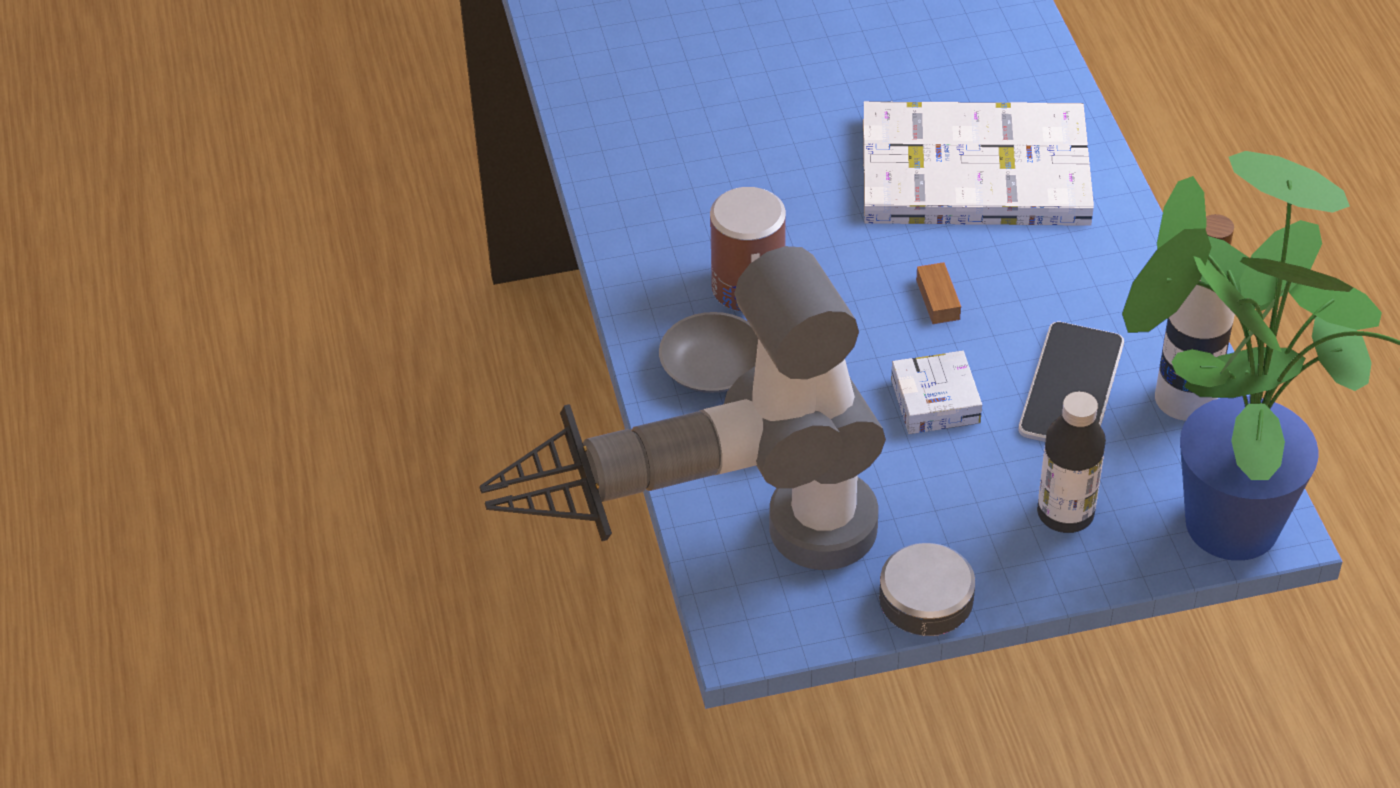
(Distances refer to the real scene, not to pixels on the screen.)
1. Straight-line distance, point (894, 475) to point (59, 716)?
Around 1.40 m, point to point.
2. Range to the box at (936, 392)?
Roughly 2.44 m.
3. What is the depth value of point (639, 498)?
Depth: 3.53 m.
